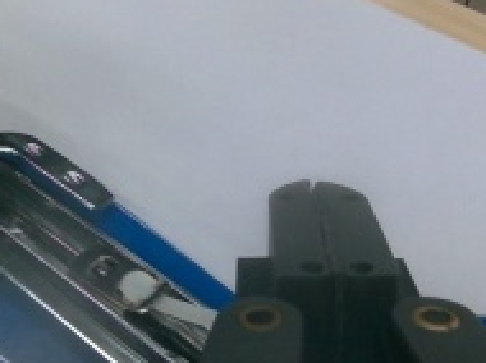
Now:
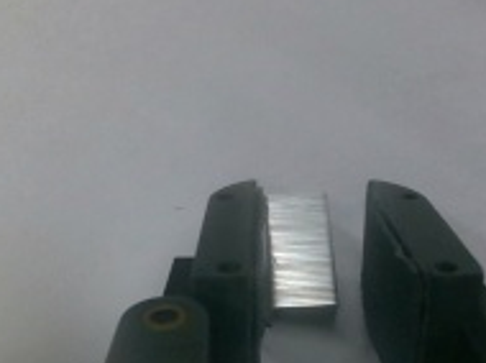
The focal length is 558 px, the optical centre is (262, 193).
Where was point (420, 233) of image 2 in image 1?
on the gripper
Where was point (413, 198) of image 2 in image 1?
on the gripper
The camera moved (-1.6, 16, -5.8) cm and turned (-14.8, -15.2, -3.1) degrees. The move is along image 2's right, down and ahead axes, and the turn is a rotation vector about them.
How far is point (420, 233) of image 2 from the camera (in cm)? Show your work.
Same point in image 1: it moves with the camera, so can't triangulate
Depth ≈ 7.7 cm
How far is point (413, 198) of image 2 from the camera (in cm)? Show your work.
Same point in image 1: it moves with the camera, so can't triangulate
Depth ≈ 8.8 cm
